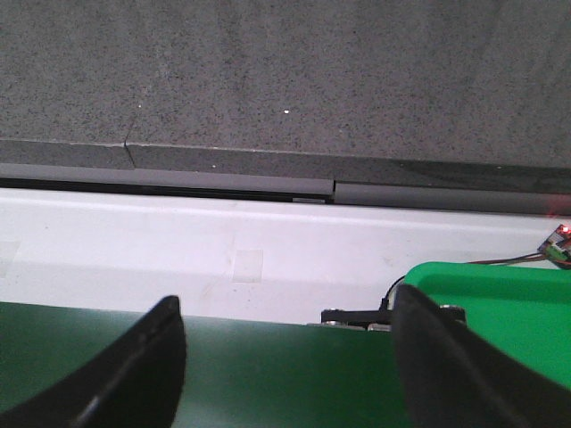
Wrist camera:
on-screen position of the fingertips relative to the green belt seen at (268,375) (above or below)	above
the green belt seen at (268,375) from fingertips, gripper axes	1.5 cm left, then 17.6 cm down, then 17.8 cm forward
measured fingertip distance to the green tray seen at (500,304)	39.6 cm
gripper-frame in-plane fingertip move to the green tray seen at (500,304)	21.2 cm right, then 17.8 cm down
